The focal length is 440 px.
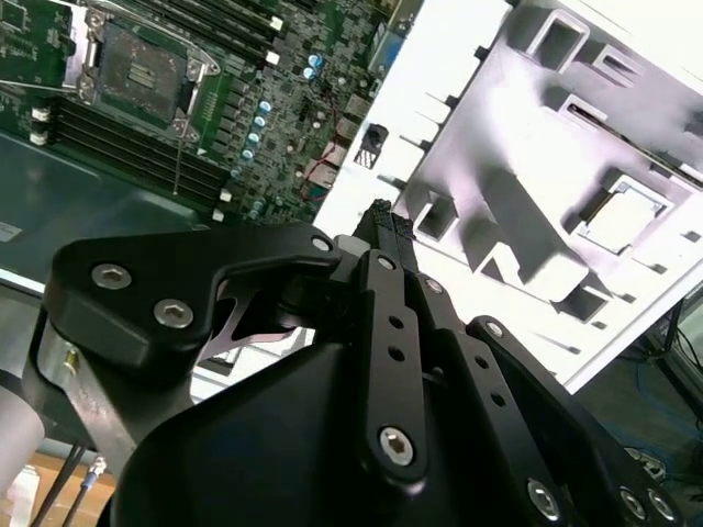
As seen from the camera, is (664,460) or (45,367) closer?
(45,367)

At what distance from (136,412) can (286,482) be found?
2.6 centimetres

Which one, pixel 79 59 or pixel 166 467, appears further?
pixel 79 59

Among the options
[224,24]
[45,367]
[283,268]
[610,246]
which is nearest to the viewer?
[45,367]

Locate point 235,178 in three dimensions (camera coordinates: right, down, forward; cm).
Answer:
(-9.4, -6.8, 35.9)

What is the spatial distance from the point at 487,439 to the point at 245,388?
1.62 inches

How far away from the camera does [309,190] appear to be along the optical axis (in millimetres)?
364

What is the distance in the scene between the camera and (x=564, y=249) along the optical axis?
252mm

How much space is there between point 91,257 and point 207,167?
0.984 ft

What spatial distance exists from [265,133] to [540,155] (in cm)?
22.4

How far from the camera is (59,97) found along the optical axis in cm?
33.1

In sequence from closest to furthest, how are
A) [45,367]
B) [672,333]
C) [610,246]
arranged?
[45,367] → [610,246] → [672,333]

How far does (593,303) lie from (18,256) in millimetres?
445

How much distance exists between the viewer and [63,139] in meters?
0.35

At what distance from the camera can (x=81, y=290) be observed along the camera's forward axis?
68 millimetres

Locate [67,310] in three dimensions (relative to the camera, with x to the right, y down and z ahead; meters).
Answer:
(-0.045, 0.008, 0.069)

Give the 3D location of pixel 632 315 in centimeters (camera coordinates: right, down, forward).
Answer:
(29.2, 5.6, 44.6)

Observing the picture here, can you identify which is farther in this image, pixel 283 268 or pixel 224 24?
pixel 224 24

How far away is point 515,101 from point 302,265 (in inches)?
11.66

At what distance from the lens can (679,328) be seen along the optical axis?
1314 mm

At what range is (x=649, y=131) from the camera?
341 mm

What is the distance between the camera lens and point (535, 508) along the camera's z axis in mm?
62

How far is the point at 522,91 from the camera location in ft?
1.08
